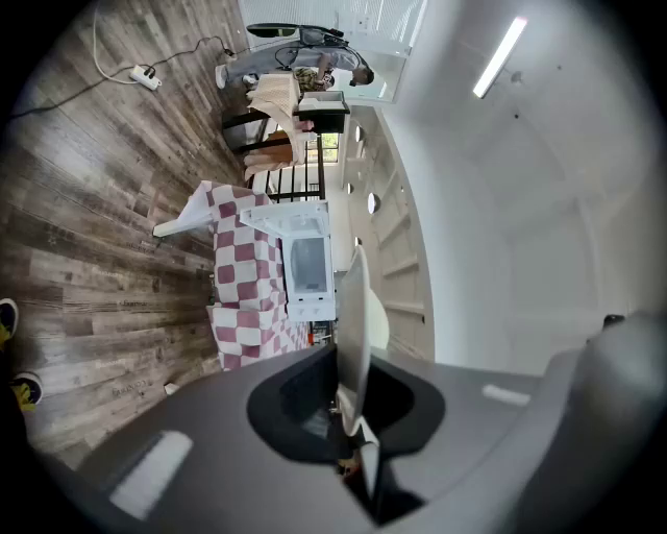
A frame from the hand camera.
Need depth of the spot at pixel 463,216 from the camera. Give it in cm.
~192 centimetres
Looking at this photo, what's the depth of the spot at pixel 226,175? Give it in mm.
~1386 millimetres
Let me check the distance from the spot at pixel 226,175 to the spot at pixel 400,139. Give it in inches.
~106 inches
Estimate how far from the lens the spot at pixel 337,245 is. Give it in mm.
~6027 millimetres
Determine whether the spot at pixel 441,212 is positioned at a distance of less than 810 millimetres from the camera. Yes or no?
No
